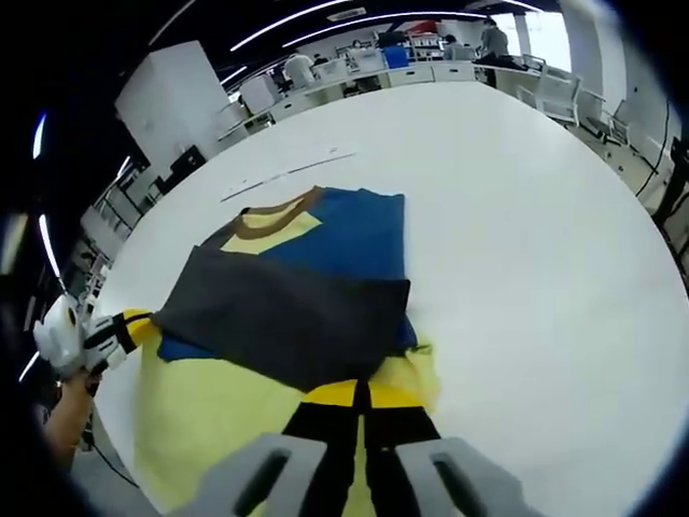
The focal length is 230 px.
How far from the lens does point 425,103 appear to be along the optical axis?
0.40 m

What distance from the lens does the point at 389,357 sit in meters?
0.13

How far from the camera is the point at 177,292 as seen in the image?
0.25 metres

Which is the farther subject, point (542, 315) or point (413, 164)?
point (413, 164)

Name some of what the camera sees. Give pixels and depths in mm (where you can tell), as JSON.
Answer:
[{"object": "white cabinet", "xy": [172, 102]}, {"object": "shirt", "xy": [291, 312], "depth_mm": 159}]

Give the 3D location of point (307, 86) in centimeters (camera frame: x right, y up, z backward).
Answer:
(-55.6, 210.2, -180.5)

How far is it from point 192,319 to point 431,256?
0.836 feet

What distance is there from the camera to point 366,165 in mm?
278

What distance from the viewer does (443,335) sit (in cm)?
13.0

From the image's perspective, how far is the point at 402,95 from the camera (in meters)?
0.51

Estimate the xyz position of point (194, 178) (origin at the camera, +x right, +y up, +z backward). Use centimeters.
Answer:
(-75.6, 45.5, -77.4)

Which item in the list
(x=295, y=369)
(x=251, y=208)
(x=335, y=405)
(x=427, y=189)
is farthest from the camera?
(x=251, y=208)

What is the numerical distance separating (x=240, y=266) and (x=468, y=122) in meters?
0.42

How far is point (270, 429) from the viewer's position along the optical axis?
12.3cm

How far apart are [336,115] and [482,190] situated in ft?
1.70

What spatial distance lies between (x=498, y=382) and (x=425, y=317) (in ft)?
0.21

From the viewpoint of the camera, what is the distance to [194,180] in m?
0.73

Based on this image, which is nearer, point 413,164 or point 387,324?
point 387,324
